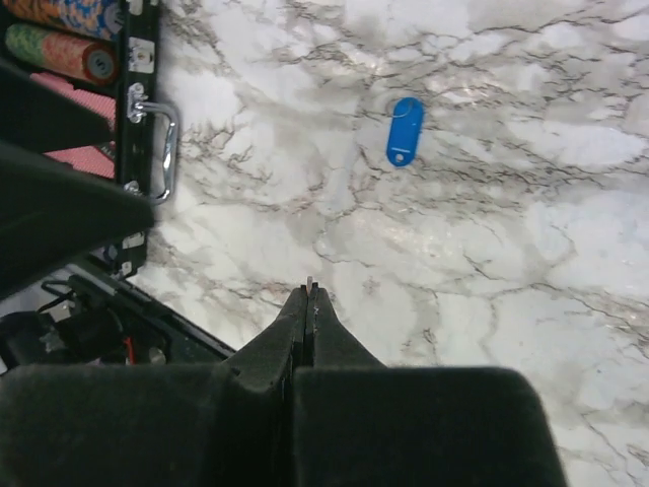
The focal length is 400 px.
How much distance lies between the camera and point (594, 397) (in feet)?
0.886

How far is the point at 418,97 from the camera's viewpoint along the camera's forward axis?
281mm

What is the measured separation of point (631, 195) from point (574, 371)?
124mm

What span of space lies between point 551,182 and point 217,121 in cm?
28.5

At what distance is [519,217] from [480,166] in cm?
4.3

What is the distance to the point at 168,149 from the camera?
1.311 feet

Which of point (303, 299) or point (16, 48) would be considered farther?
point (16, 48)

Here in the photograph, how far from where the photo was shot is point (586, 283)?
25.7cm

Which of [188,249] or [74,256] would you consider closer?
[74,256]

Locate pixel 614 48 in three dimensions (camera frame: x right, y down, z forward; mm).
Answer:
(163, -112, 224)

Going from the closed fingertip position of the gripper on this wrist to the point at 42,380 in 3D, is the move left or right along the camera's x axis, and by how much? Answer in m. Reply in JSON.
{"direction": "left", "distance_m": 0.018}

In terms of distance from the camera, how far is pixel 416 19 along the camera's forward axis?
270mm

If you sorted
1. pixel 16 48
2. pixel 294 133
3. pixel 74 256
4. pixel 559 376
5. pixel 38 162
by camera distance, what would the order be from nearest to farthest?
pixel 38 162
pixel 74 256
pixel 559 376
pixel 294 133
pixel 16 48

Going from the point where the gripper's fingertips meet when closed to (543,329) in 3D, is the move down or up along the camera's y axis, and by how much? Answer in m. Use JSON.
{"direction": "down", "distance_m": 0.039}

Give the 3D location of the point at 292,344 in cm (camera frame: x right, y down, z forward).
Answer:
(-0.8, 2.3, 9.2)

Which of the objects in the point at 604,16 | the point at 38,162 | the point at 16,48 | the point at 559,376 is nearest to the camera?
the point at 38,162

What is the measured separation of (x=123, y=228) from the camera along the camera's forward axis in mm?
158

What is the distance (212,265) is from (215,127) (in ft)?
0.463

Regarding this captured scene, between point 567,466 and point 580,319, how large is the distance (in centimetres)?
11.7

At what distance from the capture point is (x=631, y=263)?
0.796 feet

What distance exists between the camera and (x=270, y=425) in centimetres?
5.0

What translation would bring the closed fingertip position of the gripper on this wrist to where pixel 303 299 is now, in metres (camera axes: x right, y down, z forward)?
(-0.002, -0.002, -0.018)

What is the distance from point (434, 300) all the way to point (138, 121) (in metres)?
0.326

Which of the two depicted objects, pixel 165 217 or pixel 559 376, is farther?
pixel 165 217

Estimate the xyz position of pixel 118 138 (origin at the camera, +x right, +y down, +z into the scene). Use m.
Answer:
(-0.203, -0.104, 0.384)

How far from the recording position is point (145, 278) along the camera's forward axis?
1.583 ft

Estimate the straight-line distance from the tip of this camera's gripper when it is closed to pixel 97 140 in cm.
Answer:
16.4
